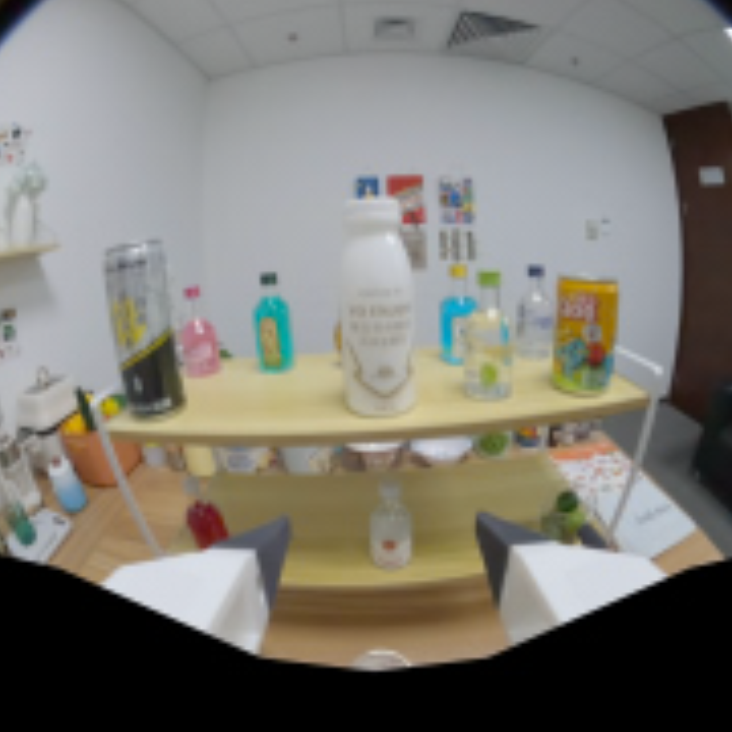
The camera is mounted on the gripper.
Which one's nearer, point (506, 241) or point (148, 290)? Tell me briefly.
Between point (506, 241) and point (148, 290), the one closer to the camera is point (148, 290).

how far is it point (148, 290) to point (506, 241)
(Unit: feet) Tell me briefly.
As the crow flies, point (148, 290) to point (506, 241) is 6.9 feet.

What's the camera's distance to point (270, 185)? (Unit: feet) Tell me briefly.
In this image, the depth of point (270, 185) is roughly 6.0 feet.

Tell me the distance from the viewpoint to point (429, 302). (Unit: feet) Tell me briefly.
Looking through the camera, point (429, 302) is about 6.7 feet away.

Work out how far point (221, 103) is from point (429, 302). (Unit: feet) Tell me briefly.
The straight-line distance between point (221, 103) and point (429, 302) is 6.2 feet.

Say the depth of point (221, 103). (Unit: feet) Tell me briefly.
Point (221, 103) has a depth from the camera of 5.4 feet.

Quick check: how far is point (270, 185) from point (376, 152)? (Unit: feet) Tell me briefly.
Point (270, 185) and point (376, 152) are 2.1 feet apart.

Looking at this photo, what's the depth of point (376, 152)? (Unit: feet) Tell me briefly.
In this image, the depth of point (376, 152) is roughly 5.9 feet.

